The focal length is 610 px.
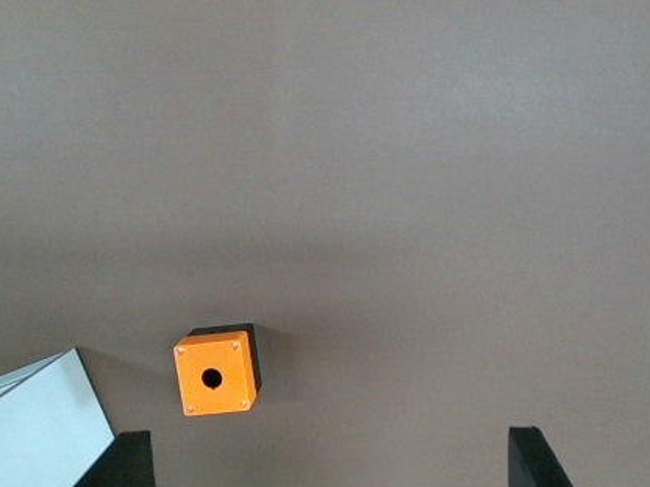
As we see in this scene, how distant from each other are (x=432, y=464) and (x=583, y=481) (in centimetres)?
17.6

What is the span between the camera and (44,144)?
2.268 feet

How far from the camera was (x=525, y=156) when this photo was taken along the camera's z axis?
0.634 m

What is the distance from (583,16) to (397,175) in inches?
10.11

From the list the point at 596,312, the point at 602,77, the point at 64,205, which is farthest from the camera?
the point at 64,205

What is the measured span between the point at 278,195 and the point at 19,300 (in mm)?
327

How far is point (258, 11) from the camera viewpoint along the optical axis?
0.641 m

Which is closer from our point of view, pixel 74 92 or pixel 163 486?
pixel 74 92

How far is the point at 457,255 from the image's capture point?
2.163ft

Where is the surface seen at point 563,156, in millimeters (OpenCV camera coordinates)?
(256, -93, 629)

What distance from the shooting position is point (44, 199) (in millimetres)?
701

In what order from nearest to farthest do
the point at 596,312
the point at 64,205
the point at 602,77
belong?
1. the point at 602,77
2. the point at 596,312
3. the point at 64,205

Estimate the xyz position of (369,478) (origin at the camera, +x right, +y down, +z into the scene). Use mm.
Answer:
(53, 274, 714)

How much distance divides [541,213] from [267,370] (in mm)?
354

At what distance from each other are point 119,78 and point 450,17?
364mm

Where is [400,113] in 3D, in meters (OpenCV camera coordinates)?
(0.082, -0.140, 0.641)

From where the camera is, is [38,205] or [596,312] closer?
[596,312]

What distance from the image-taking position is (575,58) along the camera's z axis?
611 millimetres

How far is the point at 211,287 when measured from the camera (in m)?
0.697

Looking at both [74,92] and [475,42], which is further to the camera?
[74,92]

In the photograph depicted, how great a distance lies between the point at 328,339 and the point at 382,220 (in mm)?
148

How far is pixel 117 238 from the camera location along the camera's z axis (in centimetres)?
69.9

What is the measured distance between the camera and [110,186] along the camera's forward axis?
69.1 centimetres
